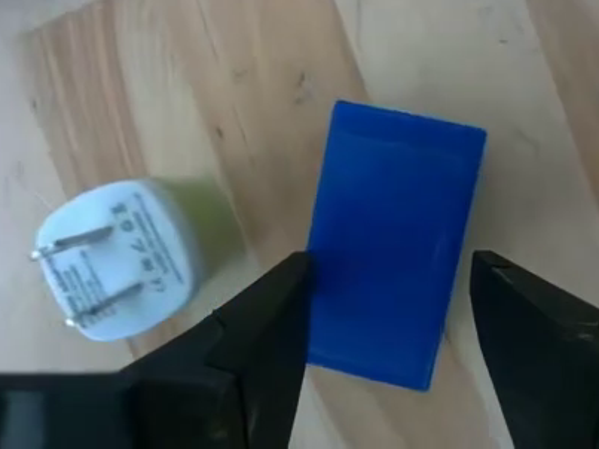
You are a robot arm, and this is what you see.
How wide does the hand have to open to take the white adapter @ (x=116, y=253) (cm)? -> 3.1 centimeters
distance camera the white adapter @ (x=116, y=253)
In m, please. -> 0.098 meters
